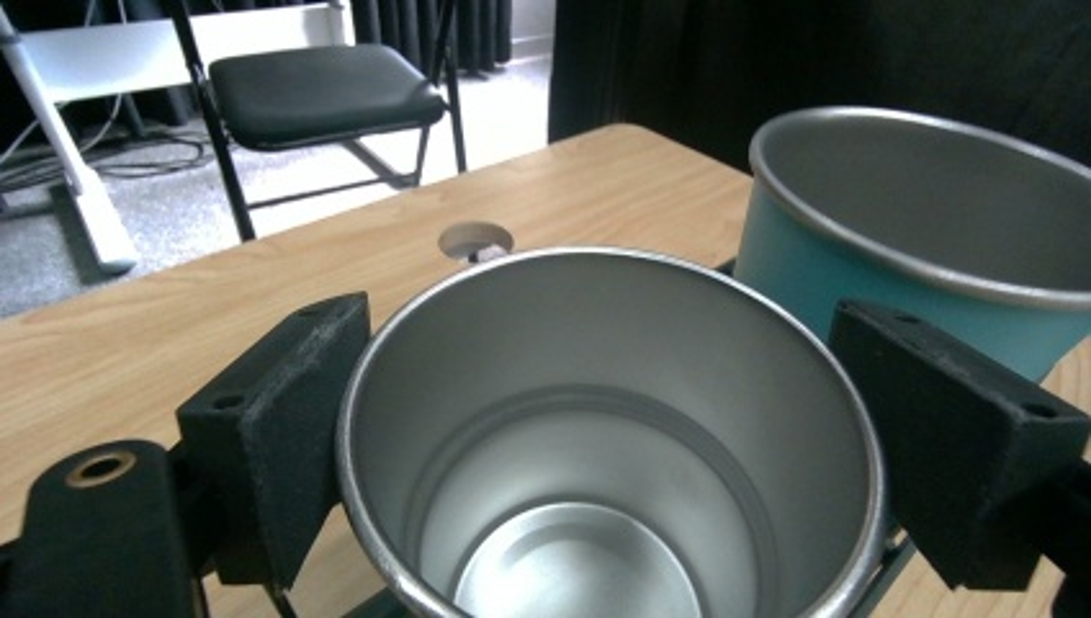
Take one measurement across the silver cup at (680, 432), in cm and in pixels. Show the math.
Physical size ~ 7.0 cm
Edges: (338, 432), (873, 432)
Apparent size = 873 - 338 = 535 px
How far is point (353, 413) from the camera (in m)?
0.072
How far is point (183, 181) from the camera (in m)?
1.554
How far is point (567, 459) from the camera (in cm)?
11.9
